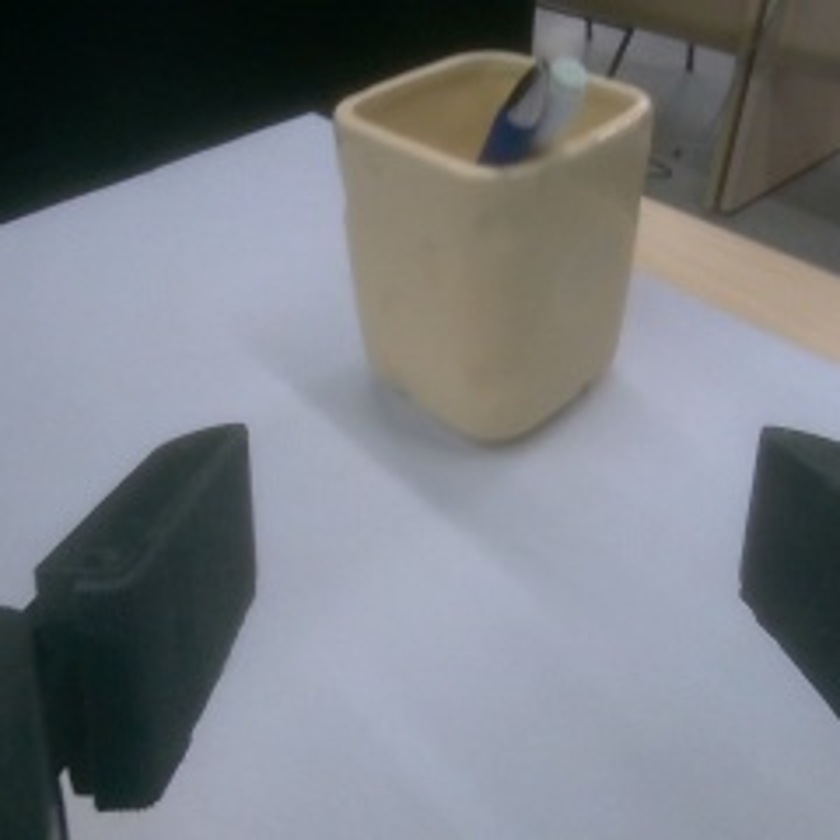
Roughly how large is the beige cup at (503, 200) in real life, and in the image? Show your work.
Real span ≈ 13.6 cm
Opposite edges: (478, 53), (542, 422)
Span in pixels = √((542 − 478)² + (422 − 53)²) = 375 px
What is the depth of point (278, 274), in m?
0.38
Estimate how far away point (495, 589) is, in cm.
24.2
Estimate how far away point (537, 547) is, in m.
0.25
